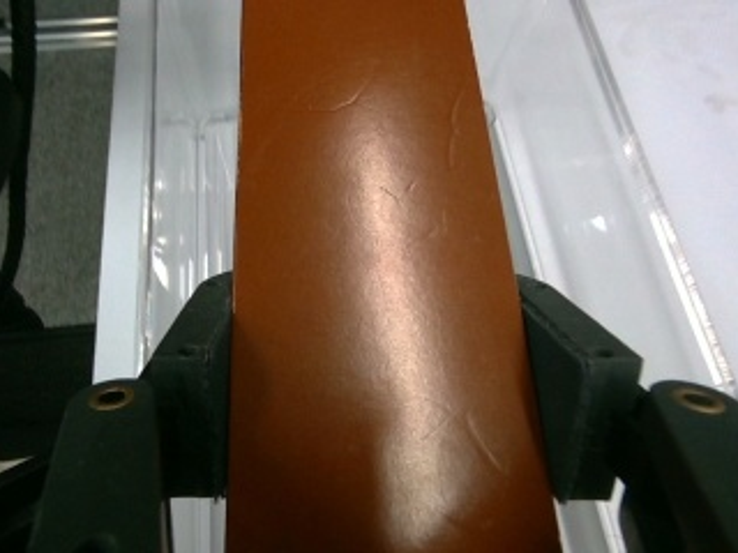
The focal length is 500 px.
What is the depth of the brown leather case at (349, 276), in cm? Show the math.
True size ≈ 4.9 cm
Edges: (234, 276), (513, 276)
Size in the image = 513 - 234 = 279 px
Depth = focal length * true size / size in the image = 500 * 4.9 / 279 = 8.8 cm
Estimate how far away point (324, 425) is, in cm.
8.0
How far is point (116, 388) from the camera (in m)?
0.07
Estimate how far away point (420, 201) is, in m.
0.09
